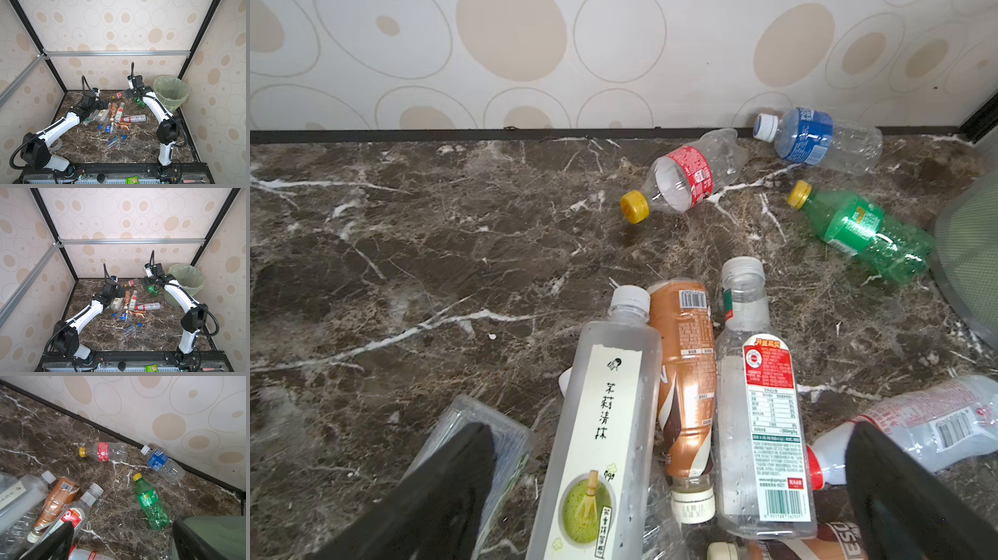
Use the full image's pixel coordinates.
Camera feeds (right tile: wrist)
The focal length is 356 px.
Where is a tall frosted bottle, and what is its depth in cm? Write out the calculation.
Pixel: (603, 420)
Edge pixels: (559, 421), (653, 431)
Span in pixels = sqrt((653 - 559)^2 + (431 - 421)^2) = 95 px
Real span: about 5.6 cm
Depth = focal length * real span / span in pixels = 356 * 5.6 / 95 = 21.0 cm
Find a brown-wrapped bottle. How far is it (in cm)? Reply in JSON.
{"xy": [683, 364], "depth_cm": 27.5}
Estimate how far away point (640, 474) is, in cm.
20.1
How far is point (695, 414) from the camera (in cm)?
27.0
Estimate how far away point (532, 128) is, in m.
0.46
